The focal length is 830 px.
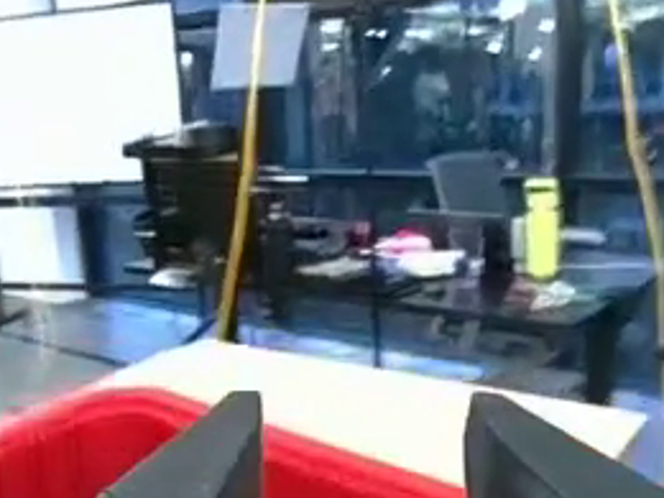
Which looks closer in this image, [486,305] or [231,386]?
[231,386]

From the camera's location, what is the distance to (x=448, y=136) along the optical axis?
11.486 feet

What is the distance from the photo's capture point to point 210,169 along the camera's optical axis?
223.3 cm

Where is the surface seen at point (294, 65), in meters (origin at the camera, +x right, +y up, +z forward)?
(-0.154, 0.725, 3.319)

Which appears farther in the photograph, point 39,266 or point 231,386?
point 39,266

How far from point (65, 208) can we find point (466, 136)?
205.2 cm

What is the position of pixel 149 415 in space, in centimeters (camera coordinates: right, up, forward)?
(-13.2, -11.9, 58.1)

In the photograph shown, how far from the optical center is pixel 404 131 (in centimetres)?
357.9

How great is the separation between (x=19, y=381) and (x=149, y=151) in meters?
1.59

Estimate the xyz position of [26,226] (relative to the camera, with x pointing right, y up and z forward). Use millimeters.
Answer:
(-1574, 117, 4178)

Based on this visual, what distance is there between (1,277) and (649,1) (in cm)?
329.4

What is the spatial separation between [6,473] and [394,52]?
3214mm

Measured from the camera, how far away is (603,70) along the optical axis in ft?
10.34

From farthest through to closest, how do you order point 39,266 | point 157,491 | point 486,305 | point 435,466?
1. point 39,266
2. point 486,305
3. point 435,466
4. point 157,491

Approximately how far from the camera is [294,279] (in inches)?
85.95

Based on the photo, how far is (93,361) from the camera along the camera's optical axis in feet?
11.85

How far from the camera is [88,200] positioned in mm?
4026

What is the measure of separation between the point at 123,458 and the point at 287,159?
10.891 feet

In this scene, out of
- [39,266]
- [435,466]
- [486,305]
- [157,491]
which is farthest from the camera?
[39,266]

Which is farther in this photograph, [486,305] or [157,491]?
[486,305]

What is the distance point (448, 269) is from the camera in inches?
85.50

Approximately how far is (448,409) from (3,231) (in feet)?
12.15

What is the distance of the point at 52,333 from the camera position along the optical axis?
4.03 m
